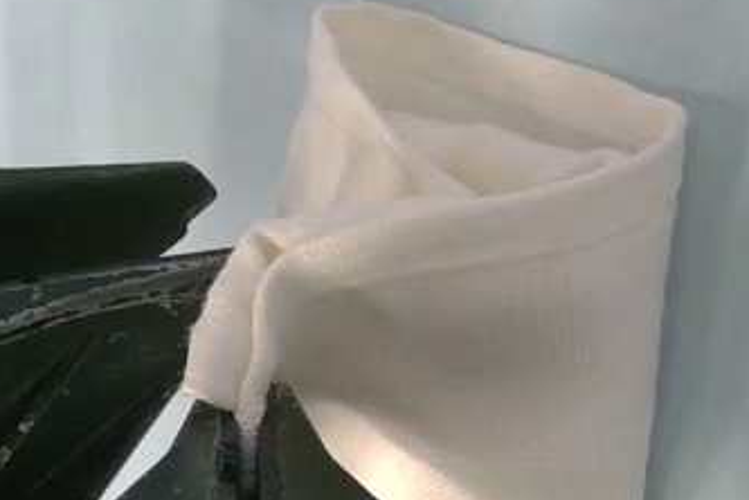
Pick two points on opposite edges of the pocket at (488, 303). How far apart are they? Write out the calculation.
True span ≈ 6.6 cm
Edge pixels: (255, 227), (657, 358)
Span in the image = sqrt((657 - 255)^2 + (358 - 227)^2) = 423 px
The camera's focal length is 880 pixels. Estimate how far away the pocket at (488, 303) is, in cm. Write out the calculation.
Depth = focal length * true span / span in the image = 880 * 6.6 / 423 = 13.7 cm
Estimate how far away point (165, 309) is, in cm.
16.2
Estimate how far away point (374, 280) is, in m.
0.131
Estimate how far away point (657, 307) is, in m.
0.135
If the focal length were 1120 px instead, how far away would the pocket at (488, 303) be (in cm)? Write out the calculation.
Depth = focal length * true span / span in the image = 1120 * 6.6 / 423 = 17.5 cm
